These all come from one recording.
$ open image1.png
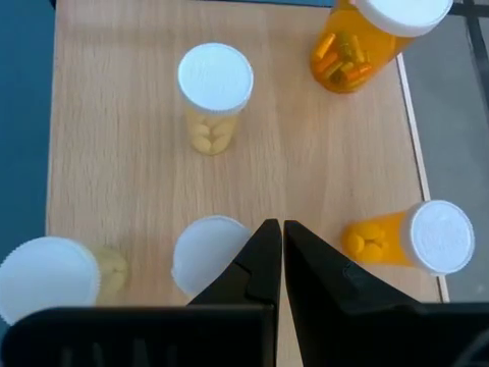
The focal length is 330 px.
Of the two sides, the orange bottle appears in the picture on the right.
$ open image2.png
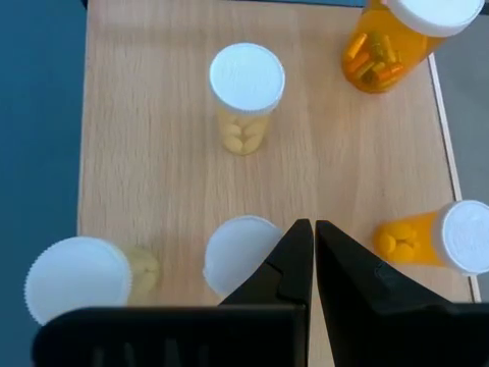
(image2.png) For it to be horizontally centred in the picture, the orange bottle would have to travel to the left.
